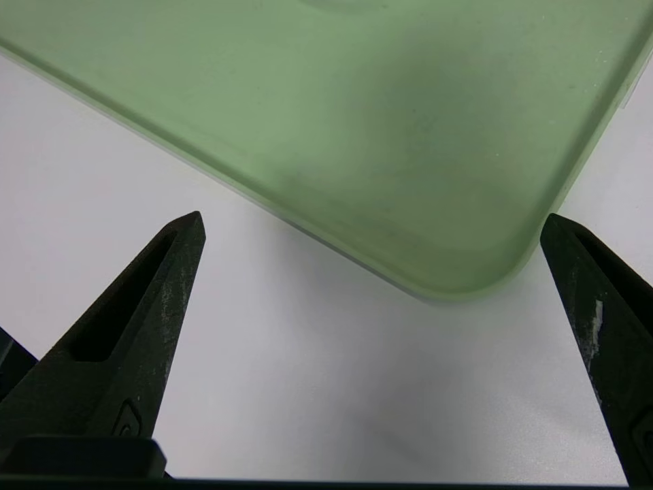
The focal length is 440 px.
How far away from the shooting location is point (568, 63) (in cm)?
18.7

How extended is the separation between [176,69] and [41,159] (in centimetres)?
10.3

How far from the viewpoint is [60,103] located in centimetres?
26.6

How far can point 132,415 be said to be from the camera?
7.6cm

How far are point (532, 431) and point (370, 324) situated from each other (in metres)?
0.080

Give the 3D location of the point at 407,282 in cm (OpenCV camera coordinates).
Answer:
(3.5, 1.6, 19.0)

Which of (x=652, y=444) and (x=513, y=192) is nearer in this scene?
(x=652, y=444)

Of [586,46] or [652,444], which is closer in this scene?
[652,444]

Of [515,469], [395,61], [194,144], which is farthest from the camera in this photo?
[194,144]

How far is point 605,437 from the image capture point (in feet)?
0.563

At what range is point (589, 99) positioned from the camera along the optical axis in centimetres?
18.4

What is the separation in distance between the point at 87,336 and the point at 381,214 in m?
0.147

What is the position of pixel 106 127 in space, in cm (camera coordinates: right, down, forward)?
(-12.7, -6.8, 25.5)

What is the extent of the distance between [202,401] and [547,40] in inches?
9.20

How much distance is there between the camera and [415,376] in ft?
0.637

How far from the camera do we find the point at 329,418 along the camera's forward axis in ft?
0.666

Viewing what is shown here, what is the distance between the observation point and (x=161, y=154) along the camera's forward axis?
243 mm

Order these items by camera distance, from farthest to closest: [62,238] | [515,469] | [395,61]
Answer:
1. [62,238]
2. [395,61]
3. [515,469]

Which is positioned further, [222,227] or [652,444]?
[222,227]

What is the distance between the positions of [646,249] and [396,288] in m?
0.102

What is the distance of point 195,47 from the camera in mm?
241

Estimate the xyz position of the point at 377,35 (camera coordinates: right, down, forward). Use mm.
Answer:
(25, -101, 213)

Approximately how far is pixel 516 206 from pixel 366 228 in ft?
0.215
